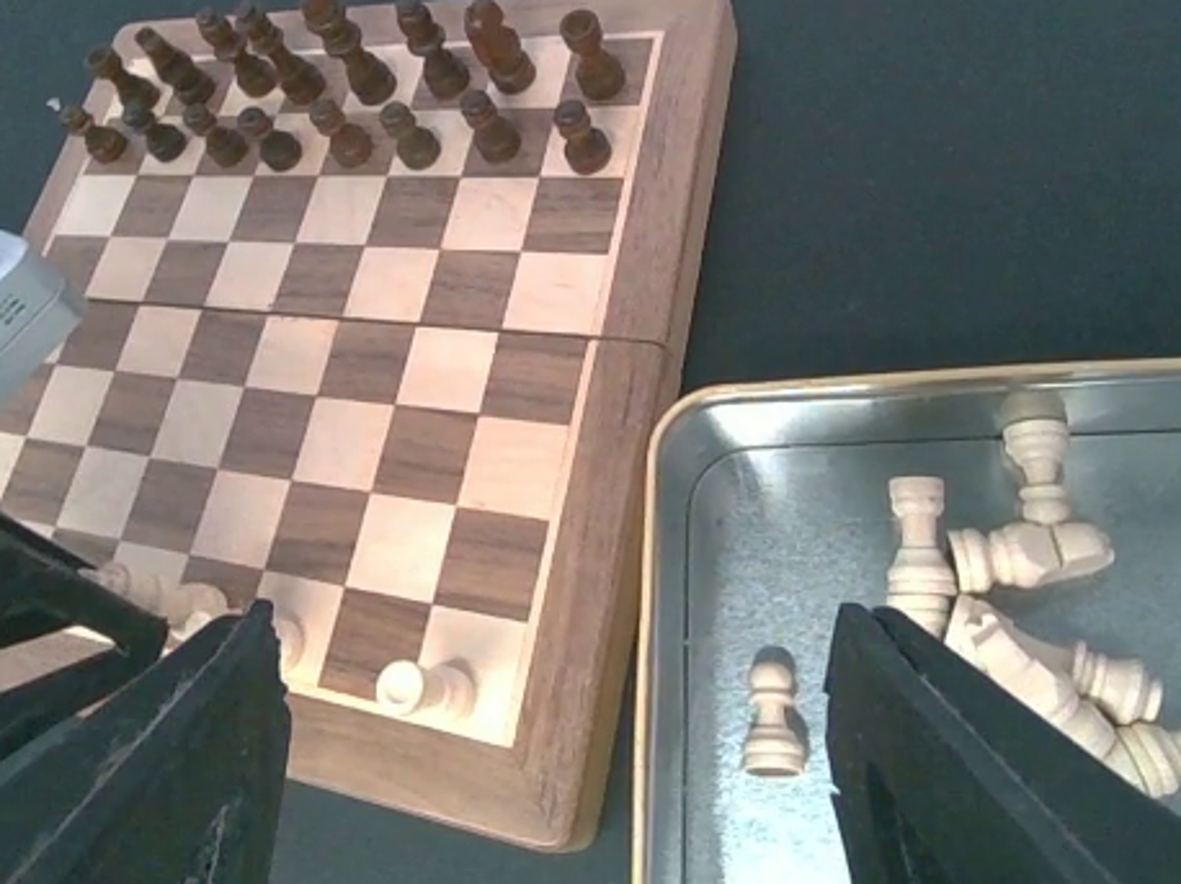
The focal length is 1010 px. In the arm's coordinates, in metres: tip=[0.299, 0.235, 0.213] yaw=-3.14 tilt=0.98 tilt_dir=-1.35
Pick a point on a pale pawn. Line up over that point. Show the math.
Pale pawn: pixel (774, 751)
Going straight down, the gripper lands at: (789, 787)
Gap right in the image ≈ -0.001 m
Gap up in the image ≈ 0.007 m
Image right, in the arm's axes = (cos(yaw), sin(yaw)) = (cos(-3.14), sin(-3.14)) = (-1.000, -0.002)
Image up, in the arm's axes = (-sin(yaw), cos(yaw)) = (0.002, -1.000)
Move = gap right × image right + gap up × image up = -0.001 × (-1.000, -0.002) + 0.007 × (0.002, -1.000) = (0.001, -0.007) m
New position = tip + move = (0.299, 0.235) + (0.001, -0.007) = (0.300, 0.228) m
Length of the move = √(0.001² + (-0.007)²) = 0.007 m
Already lined up (within 0.02 m)? 0.007 < 0.02, so yes
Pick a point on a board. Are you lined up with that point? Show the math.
Board: pixel (362, 395)
Going straight down, the gripper lands at: (789, 787)
Gap right in the image ≈ -0.123 m
Gap up in the image ≈ 0.118 m
Image right, in the arm's axes = (cos(yaw), sin(yaw)) = (cos(-3.14), sin(-3.14)) = (-1.000, -0.002)
Image up, in the arm's axes = (-sin(yaw), cos(yaw)) = (0.002, -1.000)
Move = gap right × image right + gap up × image up = -0.123 × (-1.000, -0.002) + 0.118 × (0.002, -1.000) = (0.123, -0.118) m
New position = tip + move = (0.299, 0.235) + (0.123, -0.118) = (0.422, 0.117) m
Length of the move = √(0.123² + (-0.118)²) = 0.170 m
Lined up (within 0.02 m)? 0.170 ≥ 0.02, so no
